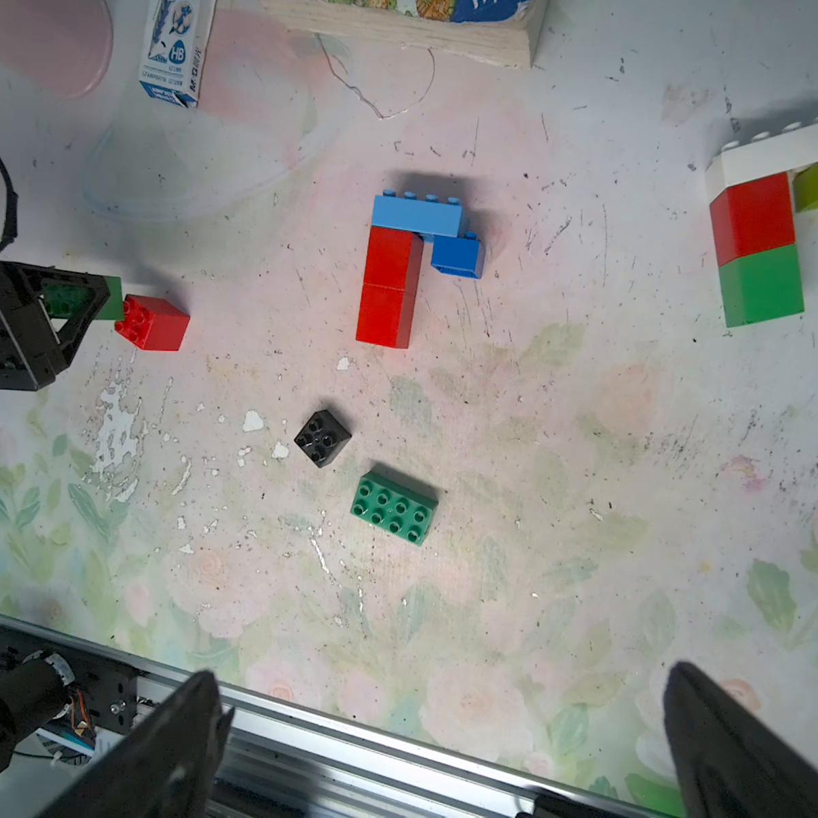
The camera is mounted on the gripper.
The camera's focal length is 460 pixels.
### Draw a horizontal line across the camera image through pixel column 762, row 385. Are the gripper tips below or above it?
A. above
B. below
B

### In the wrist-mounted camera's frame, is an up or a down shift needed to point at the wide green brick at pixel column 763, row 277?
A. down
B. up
B

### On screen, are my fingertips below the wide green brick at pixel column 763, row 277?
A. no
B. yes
B

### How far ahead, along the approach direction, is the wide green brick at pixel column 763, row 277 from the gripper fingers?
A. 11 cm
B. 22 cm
B

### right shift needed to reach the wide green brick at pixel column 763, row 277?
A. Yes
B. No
A

